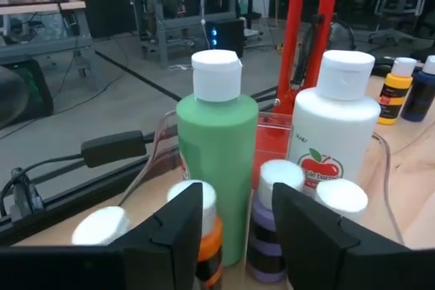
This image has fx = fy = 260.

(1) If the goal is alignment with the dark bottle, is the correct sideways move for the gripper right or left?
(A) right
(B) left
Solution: (A) right
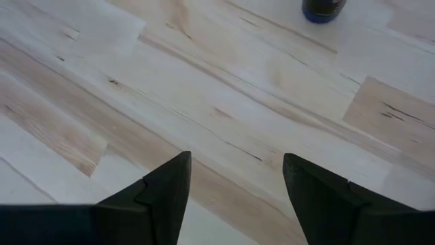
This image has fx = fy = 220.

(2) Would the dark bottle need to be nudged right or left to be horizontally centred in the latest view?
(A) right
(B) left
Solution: (B) left
